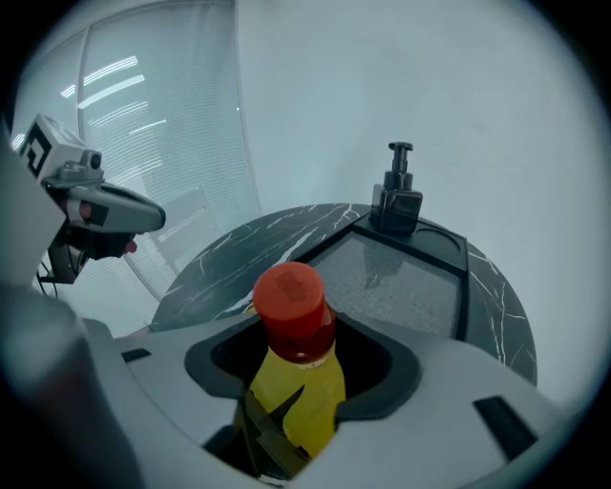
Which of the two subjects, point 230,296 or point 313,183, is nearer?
point 230,296

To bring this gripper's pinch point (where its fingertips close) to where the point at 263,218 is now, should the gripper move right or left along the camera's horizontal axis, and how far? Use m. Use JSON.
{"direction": "left", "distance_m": 0.145}

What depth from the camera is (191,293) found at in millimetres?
230

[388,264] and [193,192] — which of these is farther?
[193,192]

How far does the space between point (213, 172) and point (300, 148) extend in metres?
0.598

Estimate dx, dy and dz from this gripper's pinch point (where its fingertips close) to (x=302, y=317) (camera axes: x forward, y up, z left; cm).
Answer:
(-4.7, 2.0, -0.5)

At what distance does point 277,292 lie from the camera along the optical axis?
0.066m

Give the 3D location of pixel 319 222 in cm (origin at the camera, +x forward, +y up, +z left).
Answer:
(44.0, 6.3, -4.1)

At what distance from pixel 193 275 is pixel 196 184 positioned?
0.814m

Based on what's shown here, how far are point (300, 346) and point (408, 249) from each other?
0.664 ft

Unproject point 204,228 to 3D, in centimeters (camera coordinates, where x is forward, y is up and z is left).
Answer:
(68.4, 7.5, 54.8)

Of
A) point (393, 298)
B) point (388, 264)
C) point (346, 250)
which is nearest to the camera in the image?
point (393, 298)

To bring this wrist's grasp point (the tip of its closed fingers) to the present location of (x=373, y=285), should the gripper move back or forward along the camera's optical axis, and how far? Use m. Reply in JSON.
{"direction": "forward", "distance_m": 0.053}

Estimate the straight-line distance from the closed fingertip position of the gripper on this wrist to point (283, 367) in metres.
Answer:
0.097

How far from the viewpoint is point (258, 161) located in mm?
912

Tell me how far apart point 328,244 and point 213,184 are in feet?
3.236

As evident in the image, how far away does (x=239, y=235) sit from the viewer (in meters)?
0.412

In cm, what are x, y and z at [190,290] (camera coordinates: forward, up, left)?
(23.6, -9.7, 23.2)

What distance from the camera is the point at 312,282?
67 mm

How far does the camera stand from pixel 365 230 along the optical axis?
9.40 inches

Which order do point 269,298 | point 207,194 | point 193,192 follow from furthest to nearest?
point 207,194, point 193,192, point 269,298

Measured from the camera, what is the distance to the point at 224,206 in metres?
0.945

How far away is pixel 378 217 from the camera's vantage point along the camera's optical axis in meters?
0.217

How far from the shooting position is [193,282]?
257 millimetres

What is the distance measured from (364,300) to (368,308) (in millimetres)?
11

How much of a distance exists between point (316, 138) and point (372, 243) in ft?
2.129

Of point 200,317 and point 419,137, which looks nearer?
point 200,317
